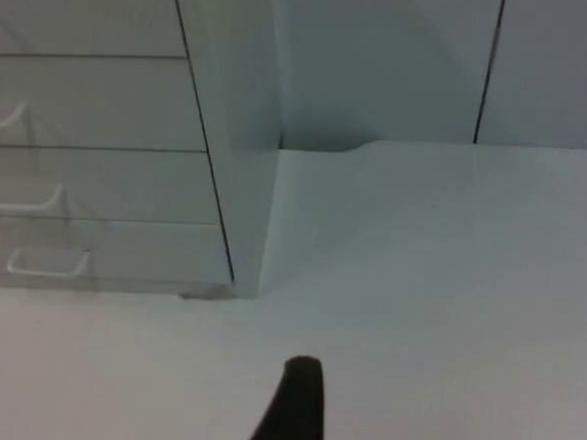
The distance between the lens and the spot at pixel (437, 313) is 54.7 centimetres.
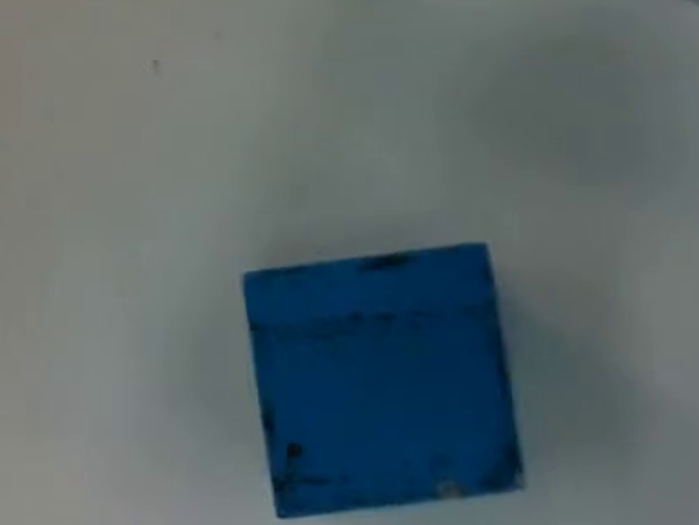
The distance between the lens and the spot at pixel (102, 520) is 25.6 centimetres.
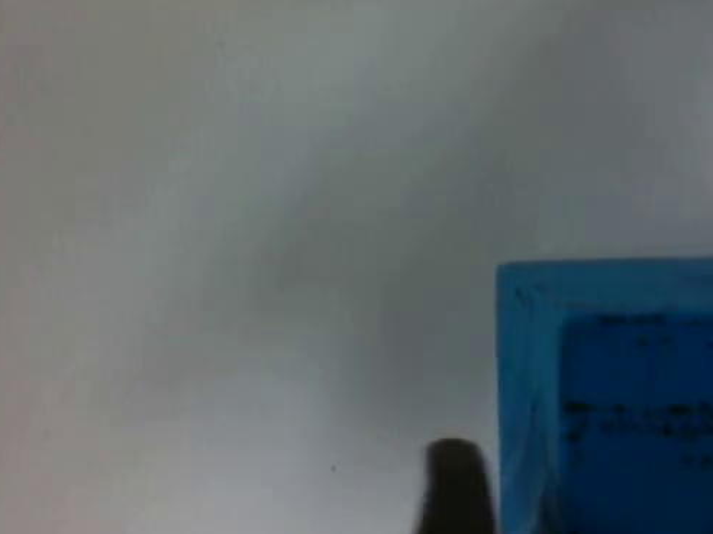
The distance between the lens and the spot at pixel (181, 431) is 15.6 centimetres.
